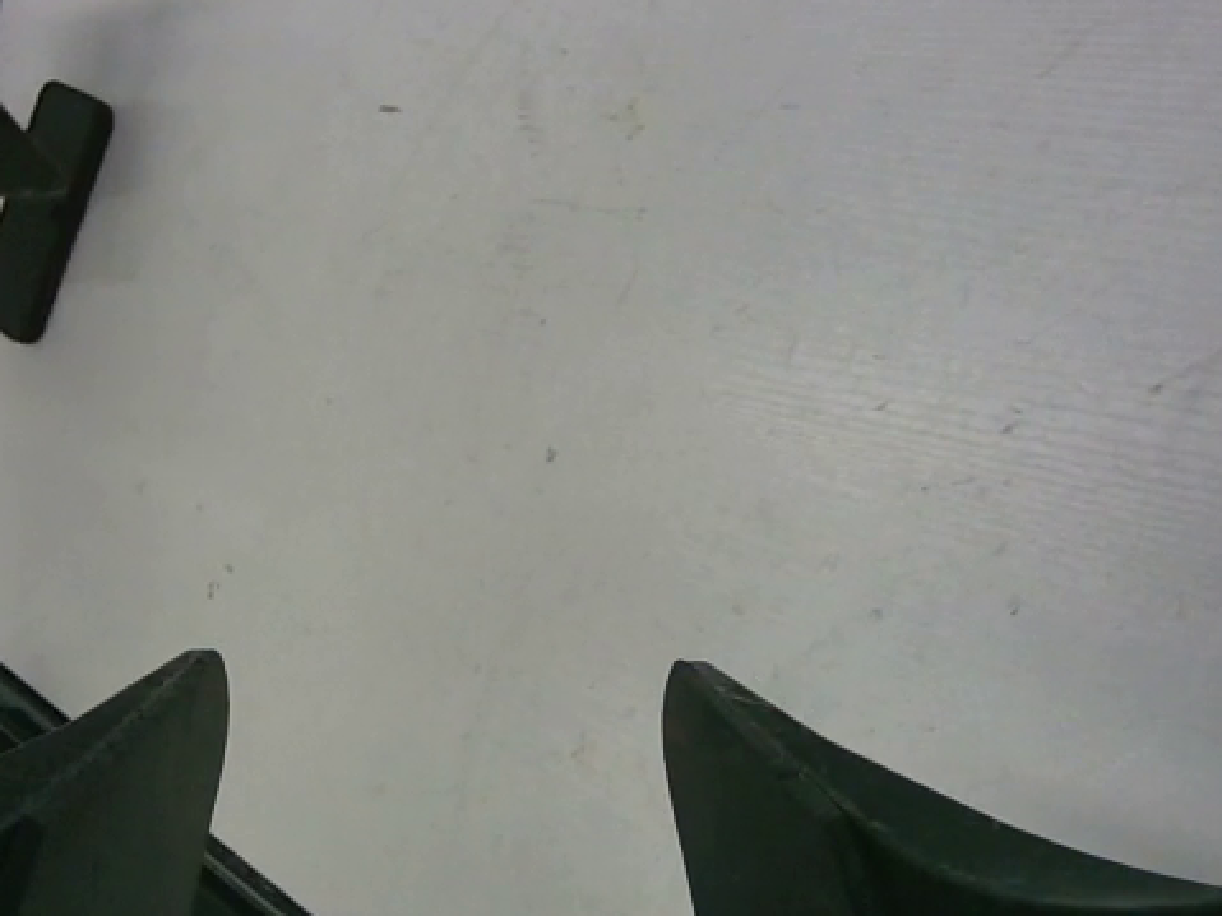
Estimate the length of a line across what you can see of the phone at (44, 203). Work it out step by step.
Real span ~ 14.9 cm
Endpoints: (3, 331), (82, 91)
Apparent span = sqrt((82 - 3)**2 + (331 - 91)**2) = 253 px
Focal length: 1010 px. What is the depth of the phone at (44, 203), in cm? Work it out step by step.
Distance from the camera = focal length * real span / apparent span = 1010 * 14.9 / 253 = 59.5 cm
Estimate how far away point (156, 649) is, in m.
0.514
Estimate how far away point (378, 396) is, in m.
0.433
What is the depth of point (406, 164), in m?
0.433
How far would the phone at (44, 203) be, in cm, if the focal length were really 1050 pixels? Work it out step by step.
Distance from the camera = focal length * real span / apparent span = 1050 * 14.9 / 253 = 61.8 cm
